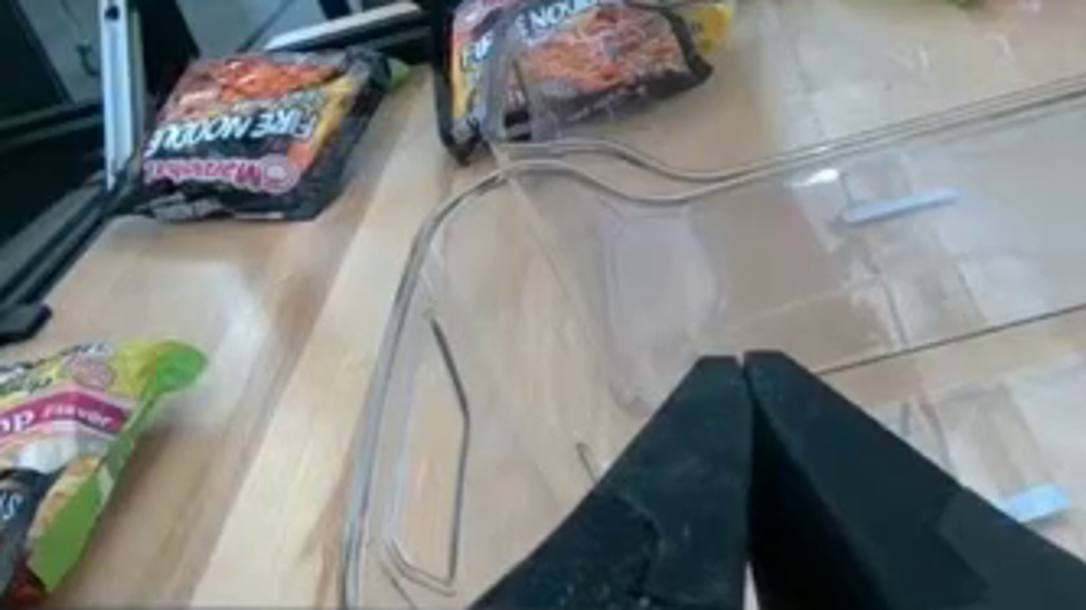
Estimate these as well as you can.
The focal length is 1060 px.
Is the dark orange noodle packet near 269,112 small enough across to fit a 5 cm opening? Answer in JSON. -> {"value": false}
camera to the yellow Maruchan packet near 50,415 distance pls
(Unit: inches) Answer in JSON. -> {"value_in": 14.9}
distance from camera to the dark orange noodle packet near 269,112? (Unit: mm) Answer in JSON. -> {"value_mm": 606}
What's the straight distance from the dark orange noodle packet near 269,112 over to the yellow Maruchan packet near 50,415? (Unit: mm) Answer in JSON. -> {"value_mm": 262}
